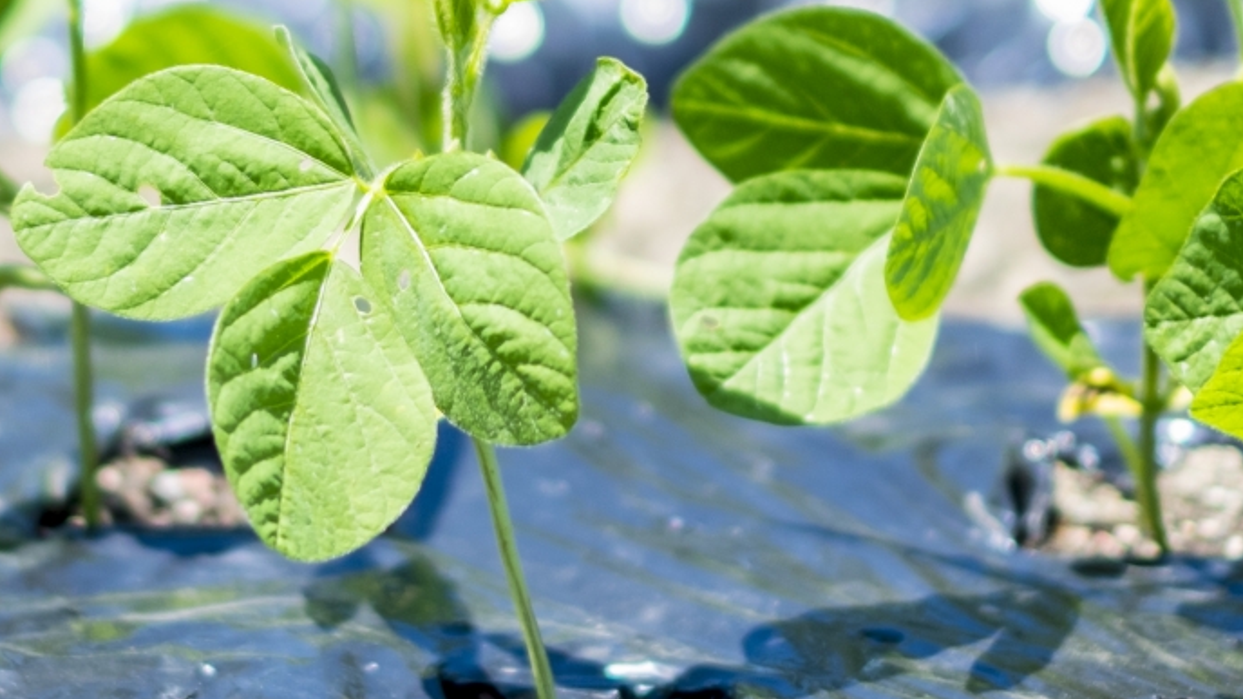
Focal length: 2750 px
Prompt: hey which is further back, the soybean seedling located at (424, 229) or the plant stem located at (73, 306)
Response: The plant stem sits farther back.

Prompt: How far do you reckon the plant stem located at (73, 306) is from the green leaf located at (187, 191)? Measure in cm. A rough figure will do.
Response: roughly 16 cm

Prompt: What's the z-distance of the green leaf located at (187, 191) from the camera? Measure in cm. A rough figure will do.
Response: I'd say 37 cm.

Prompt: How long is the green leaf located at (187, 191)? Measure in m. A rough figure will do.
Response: Around 0.05 m, longest side.

